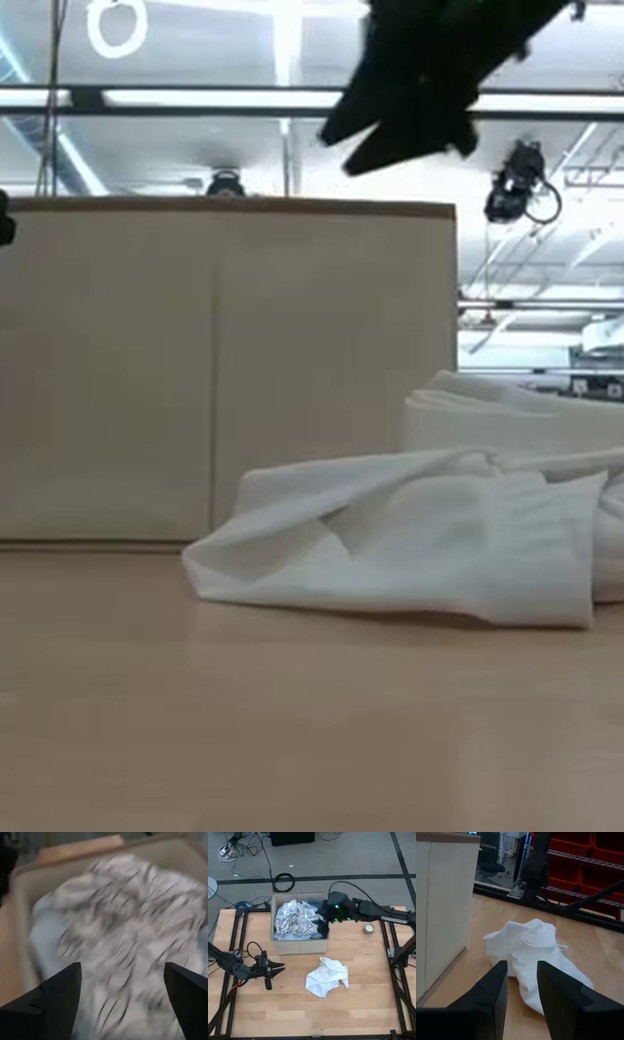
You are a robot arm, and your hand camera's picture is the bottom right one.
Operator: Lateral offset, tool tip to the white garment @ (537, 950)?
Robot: 38 millimeters right.
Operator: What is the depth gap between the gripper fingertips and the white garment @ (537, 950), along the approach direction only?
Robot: 181 millimeters.
